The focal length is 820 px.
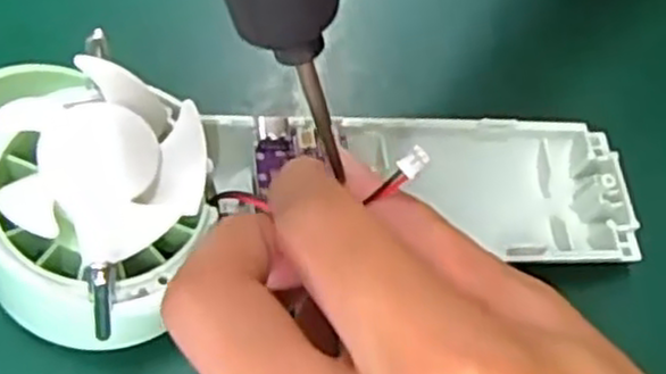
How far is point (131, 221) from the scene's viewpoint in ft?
0.587

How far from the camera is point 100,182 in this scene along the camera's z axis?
0.594ft

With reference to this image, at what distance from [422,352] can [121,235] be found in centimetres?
7.8

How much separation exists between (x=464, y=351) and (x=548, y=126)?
0.123 metres

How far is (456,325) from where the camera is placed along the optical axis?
138mm

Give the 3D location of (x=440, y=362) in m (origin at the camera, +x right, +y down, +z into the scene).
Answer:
(0.017, 0.028, 0.132)

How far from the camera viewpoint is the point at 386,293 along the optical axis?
142 millimetres

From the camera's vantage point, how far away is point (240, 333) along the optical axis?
148mm

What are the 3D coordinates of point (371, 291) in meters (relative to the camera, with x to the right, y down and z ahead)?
(0.007, 0.018, 0.144)

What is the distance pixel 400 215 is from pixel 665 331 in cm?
9.4

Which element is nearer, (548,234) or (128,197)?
(128,197)

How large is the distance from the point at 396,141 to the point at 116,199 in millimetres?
85

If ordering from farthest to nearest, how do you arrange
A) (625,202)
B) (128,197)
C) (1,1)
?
(1,1) > (625,202) > (128,197)

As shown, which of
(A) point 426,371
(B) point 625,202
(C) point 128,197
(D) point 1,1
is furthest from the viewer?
(D) point 1,1

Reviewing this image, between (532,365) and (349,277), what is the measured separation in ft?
0.112

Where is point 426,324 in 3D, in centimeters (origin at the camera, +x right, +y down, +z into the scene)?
(1.6, 2.3, 13.7)

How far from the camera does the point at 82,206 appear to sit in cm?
18.0

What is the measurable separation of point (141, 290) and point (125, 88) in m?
0.048

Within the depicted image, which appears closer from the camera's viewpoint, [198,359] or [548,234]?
[198,359]

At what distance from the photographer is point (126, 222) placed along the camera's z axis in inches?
7.05

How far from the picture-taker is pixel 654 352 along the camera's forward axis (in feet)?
0.754

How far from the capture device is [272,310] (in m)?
0.153

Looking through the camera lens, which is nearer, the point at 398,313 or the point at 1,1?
the point at 398,313
